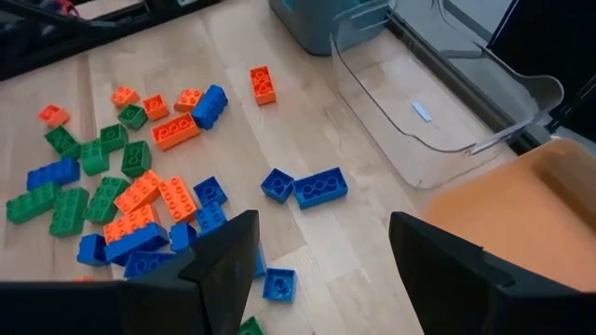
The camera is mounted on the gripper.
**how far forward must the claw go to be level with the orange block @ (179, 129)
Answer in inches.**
13.7 inches

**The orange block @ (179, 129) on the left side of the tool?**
Yes

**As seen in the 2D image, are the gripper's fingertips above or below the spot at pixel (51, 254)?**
Above

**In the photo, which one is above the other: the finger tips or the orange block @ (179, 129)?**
The orange block @ (179, 129)

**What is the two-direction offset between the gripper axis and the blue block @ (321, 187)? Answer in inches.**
0.7 inches to the right, 4.0 inches down

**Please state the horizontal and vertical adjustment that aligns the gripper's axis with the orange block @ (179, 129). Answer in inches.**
7.5 inches to the left, 1.9 inches down

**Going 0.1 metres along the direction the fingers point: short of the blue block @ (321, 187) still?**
Yes

